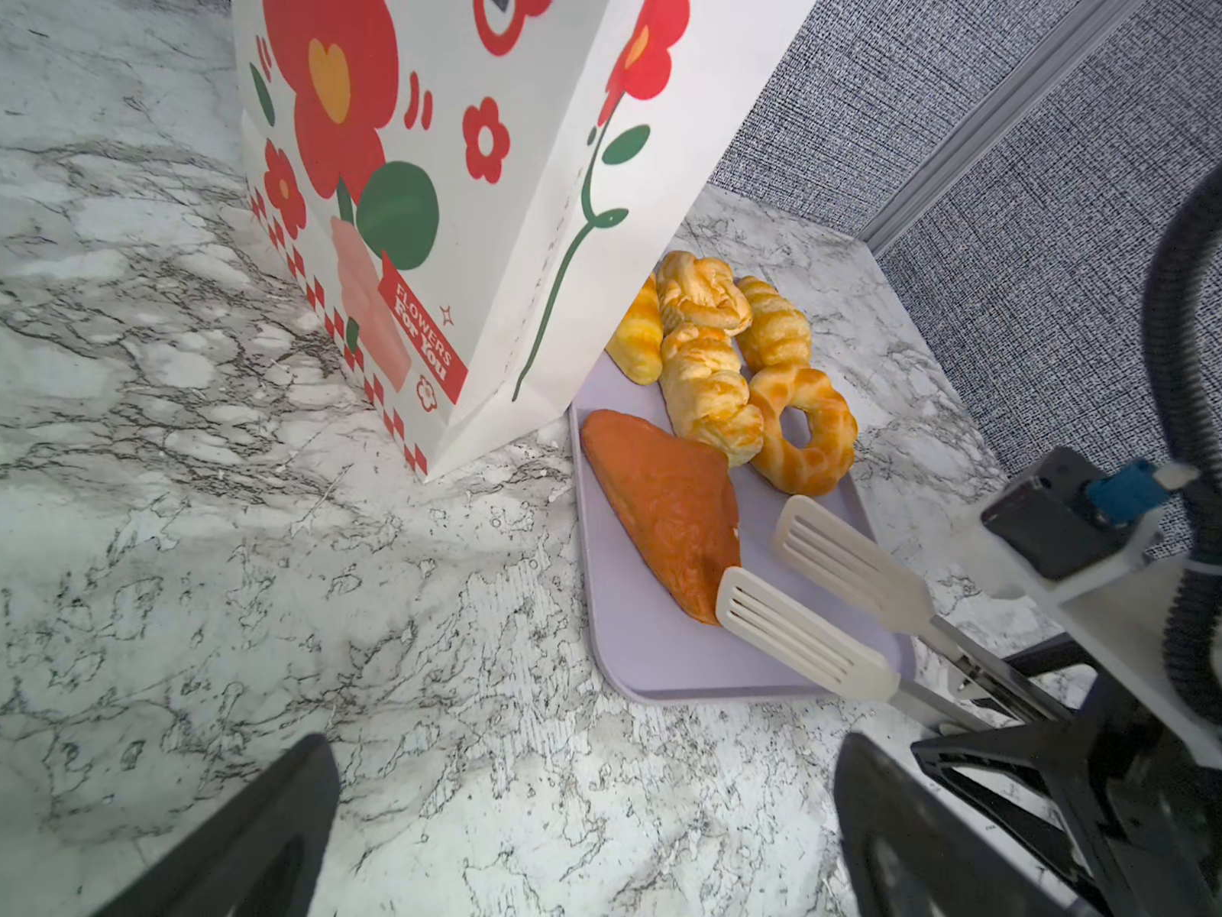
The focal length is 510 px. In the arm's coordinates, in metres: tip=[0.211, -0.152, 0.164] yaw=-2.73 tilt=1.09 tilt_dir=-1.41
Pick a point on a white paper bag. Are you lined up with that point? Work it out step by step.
White paper bag: at (460, 199)
Where the gripper would land, going straight down: (411, 799)
Offset right in the image ~ -0.038 m (as if seen from straight overhead; perspective puts the point's pixel right of the landing spot)
Offset up in the image ~ 0.158 m
Image right, in the arm's axes = (cos(yaw), sin(yaw)) = (cos(-2.73), sin(-2.73)) = (-0.916, -0.400)
Image up, in the arm's axes = (-sin(yaw), cos(yaw)) = (0.400, -0.916)
Move = offset right * image right + offset up * image up = -0.038 * (-0.916, -0.400) + 0.158 * (0.400, -0.916) = (0.098, -0.130) m
Goal = tip + move = (0.211, -0.152) + (0.098, -0.130) = (0.309, -0.282) m
Length of the move = sqrt(0.098**2 + (-0.130)**2) = 0.163 m
Lined up (within 0.02 m)? 0.163 >= 0.02, so no
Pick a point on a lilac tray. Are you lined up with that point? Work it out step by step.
Lilac tray: at (651, 659)
Where the gripper would land, going straight down: (411, 799)
Offset right in the image ~ 0.123 m
Offset up in the image ~ 0.065 m
Image right, in the arm's axes = (cos(yaw), sin(yaw)) = (cos(-2.73), sin(-2.73)) = (-0.916, -0.400)
Image up, in the arm's axes = (-sin(yaw), cos(yaw)) = (0.400, -0.916)
Move = offset right * image right + offset up * image up = 0.123 * (-0.916, -0.400) + 0.065 * (0.400, -0.916) = (-0.087, -0.109) m
Goal = tip + move = (0.211, -0.152) + (-0.087, -0.109) = (0.124, -0.261) m
Length of the move = sqrt((-0.087)**2 + (-0.109)**2) = 0.139 m
Lined up (within 0.02 m)? 0.139 >= 0.02, so no
